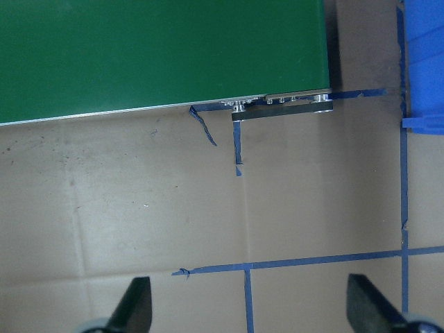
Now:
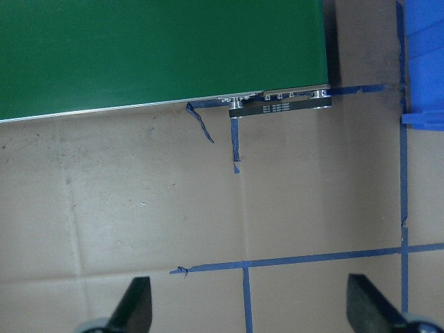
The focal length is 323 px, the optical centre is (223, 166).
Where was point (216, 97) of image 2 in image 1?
[220, 101]
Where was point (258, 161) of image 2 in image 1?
[260, 164]
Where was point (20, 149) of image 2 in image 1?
[25, 151]
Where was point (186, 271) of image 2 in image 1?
[188, 273]
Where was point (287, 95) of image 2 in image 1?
[289, 99]
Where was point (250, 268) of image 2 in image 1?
[251, 270]
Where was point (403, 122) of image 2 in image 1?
[403, 126]
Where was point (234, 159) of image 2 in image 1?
[236, 162]
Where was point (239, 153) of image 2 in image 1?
[241, 156]
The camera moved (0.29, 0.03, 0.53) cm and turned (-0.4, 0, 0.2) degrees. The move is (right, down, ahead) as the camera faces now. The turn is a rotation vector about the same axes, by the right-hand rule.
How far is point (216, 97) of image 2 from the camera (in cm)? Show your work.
In image 1: (220, 101)
Lens distortion: small
Without the rotation = (220, 101) rotated by (0.4, 0, -0.2) degrees = (220, 99)
Disparity in x = 220 - 216 = 4 px, too small to triangulate
Depth ~ 37.9 cm
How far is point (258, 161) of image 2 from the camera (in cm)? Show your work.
In image 1: (260, 164)
Lens distortion: small
Without the rotation = (260, 164) rotated by (0.4, 0, -0.2) degrees = (260, 162)
Disparity in x = 260 - 258 = 2 px, too small to triangulate
Depth ~ 45.9 cm
